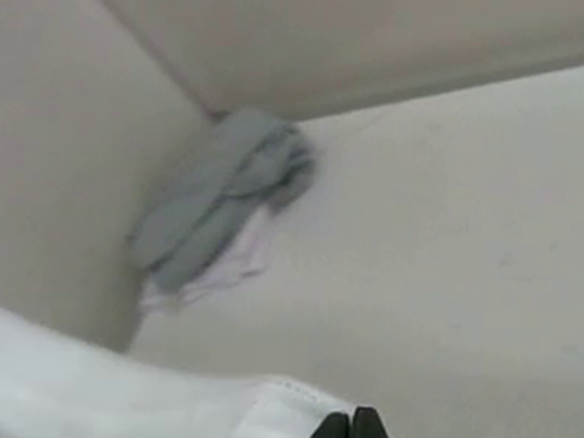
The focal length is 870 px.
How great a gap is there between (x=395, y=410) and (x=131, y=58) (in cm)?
58.9

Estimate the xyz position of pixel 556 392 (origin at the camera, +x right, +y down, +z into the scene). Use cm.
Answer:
(18.3, 12.0, 57.8)

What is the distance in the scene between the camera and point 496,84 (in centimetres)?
83.1

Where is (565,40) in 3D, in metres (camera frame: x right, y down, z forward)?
(0.252, -0.165, 0.801)

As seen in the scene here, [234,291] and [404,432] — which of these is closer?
[404,432]

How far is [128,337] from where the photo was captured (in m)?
0.944

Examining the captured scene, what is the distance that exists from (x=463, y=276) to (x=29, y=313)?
18.75 inches

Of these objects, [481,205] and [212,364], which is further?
[212,364]

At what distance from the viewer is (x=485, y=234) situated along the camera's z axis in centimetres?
71.5

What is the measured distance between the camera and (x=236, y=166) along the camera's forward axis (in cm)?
94.9

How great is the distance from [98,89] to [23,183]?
0.151 m

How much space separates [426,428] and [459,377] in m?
0.046

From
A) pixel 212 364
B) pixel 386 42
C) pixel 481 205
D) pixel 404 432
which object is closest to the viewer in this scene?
pixel 404 432

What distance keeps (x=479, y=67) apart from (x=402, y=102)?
0.090m

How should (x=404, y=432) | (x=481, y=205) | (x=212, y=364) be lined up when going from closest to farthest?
(x=404, y=432) → (x=481, y=205) → (x=212, y=364)

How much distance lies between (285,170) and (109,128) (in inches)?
9.54

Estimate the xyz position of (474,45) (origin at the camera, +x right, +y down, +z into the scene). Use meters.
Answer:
(0.180, -0.170, 0.859)

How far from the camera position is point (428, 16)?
0.851 m

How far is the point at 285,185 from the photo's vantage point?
0.916m

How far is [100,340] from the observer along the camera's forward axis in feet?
3.259

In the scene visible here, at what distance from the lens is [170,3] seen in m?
0.991

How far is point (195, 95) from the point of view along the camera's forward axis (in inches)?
43.95
